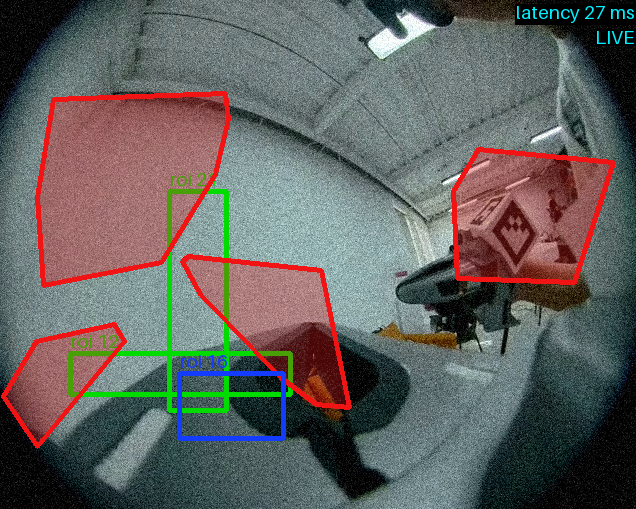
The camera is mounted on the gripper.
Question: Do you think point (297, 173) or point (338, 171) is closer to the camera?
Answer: Point (297, 173).

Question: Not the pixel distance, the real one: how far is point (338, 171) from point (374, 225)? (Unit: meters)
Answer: I'd say 0.86 meters.

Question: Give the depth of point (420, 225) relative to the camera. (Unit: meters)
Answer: Roughly 4.79 meters from the viewpoint.

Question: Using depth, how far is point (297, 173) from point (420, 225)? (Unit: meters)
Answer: Close to 5.28 meters.

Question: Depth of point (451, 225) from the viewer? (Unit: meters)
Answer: Maybe 5.02 meters.

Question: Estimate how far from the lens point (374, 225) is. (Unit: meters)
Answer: Its depth is about 1.96 meters.

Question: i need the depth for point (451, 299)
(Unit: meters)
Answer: About 0.15 meters.

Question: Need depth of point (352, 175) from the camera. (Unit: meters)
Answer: That's 2.06 meters.

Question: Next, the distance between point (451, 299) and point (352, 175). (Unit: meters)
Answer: I get 2.30 meters.

